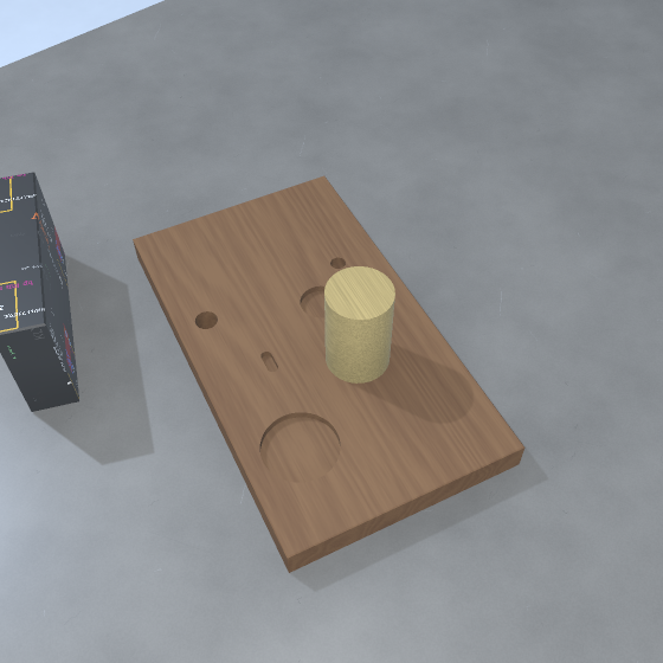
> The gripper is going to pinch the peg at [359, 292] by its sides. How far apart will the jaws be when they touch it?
1.2 in
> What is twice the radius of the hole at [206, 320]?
0.4 in
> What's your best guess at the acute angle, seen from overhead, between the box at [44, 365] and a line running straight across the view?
75 degrees
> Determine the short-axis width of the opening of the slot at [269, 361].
0.2 in
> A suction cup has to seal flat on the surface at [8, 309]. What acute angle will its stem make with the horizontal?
90 degrees
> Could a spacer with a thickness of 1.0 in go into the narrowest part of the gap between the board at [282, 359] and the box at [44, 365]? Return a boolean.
True
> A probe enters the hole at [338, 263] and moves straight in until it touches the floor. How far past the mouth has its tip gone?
0.2 in
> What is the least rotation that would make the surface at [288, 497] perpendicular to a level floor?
90 degrees
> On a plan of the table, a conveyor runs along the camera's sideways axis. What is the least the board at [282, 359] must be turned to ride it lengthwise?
64 degrees
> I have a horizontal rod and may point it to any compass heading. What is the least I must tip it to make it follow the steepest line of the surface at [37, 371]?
90 degrees
